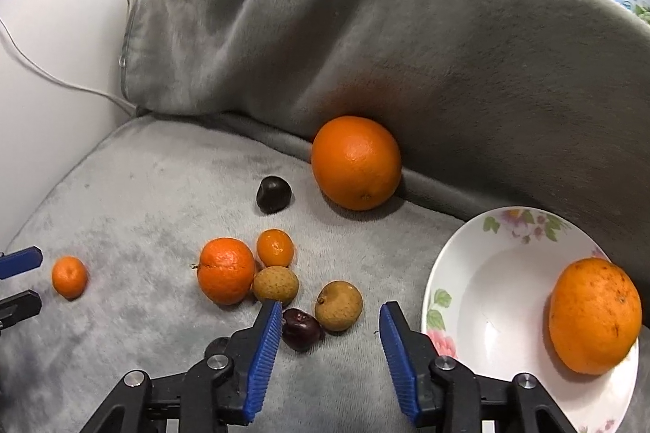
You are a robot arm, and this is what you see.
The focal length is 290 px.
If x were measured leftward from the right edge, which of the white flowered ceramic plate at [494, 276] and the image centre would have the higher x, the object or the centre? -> the centre
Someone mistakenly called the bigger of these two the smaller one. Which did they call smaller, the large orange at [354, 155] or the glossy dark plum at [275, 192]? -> the large orange
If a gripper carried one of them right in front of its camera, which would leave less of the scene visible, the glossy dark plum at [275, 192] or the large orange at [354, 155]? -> the large orange
